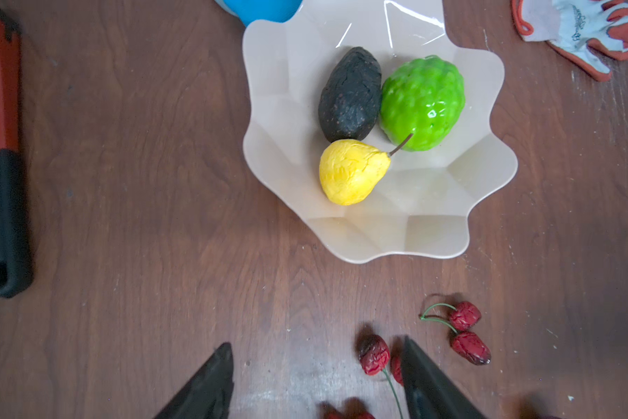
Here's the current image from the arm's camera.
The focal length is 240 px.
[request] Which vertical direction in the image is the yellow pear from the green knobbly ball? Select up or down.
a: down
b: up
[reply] a
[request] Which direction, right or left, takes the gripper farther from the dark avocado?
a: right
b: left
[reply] b
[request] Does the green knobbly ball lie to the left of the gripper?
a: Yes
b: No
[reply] b
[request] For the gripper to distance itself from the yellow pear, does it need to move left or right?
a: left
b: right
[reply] a
